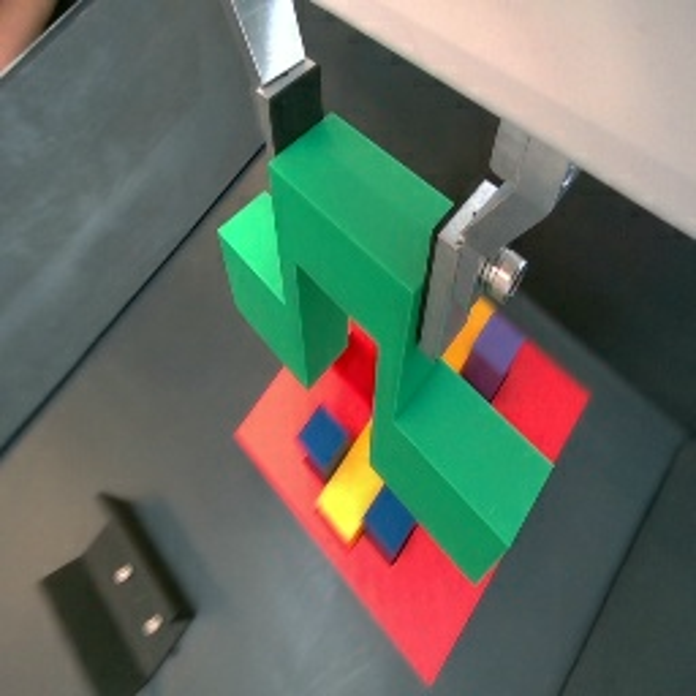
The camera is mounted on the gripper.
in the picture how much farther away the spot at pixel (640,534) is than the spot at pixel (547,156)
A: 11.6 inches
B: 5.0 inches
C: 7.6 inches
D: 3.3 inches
A
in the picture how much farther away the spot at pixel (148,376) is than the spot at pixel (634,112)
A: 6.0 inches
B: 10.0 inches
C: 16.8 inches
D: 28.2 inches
C
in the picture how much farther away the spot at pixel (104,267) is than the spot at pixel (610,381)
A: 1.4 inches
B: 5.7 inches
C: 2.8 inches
C
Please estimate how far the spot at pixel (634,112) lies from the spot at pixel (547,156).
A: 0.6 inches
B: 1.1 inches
B
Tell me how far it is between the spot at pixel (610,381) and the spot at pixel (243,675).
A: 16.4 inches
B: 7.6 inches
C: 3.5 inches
A
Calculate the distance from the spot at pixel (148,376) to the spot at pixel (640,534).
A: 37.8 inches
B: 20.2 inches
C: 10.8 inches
B
